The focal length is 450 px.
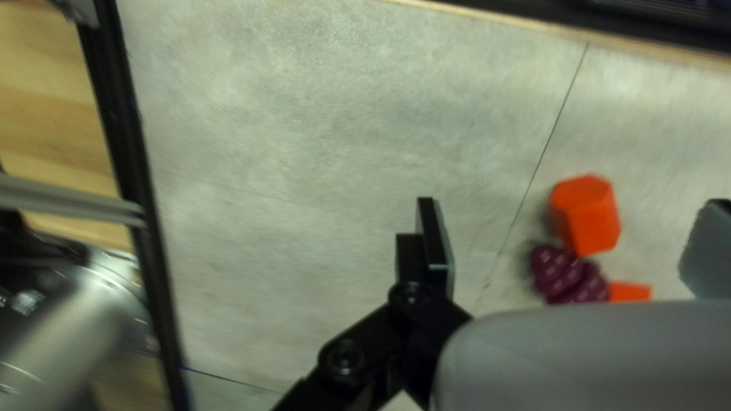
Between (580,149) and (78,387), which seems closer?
(580,149)

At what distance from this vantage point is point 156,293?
0.48 meters

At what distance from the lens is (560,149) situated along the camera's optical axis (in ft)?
0.99

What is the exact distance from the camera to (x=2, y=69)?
1.202 ft

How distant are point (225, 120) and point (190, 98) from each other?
3.0 centimetres

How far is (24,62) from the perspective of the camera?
35.8 cm

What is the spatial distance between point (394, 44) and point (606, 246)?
0.19 m

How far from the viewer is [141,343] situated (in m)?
0.56

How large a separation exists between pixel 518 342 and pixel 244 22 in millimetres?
287

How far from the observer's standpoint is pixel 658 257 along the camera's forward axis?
1.089 feet

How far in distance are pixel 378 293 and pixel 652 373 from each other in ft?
1.19

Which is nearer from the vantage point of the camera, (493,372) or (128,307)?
(493,372)

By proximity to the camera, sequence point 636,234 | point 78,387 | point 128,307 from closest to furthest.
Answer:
1. point 636,234
2. point 78,387
3. point 128,307

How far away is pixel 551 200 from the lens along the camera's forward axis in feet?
1.00

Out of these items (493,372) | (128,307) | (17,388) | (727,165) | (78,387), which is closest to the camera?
(493,372)

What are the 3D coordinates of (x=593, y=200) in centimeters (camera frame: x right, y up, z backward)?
(14.6, 0.3, -28.5)

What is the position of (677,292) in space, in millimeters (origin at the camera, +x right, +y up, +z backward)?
(245, -68, -347)

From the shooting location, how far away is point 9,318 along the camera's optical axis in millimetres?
469

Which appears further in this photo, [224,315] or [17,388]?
[224,315]

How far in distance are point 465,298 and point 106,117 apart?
1.077 ft

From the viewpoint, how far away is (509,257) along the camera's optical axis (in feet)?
1.19

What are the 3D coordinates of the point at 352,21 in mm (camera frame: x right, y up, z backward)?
(-8, 116, -283)

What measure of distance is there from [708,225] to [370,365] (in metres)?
0.12
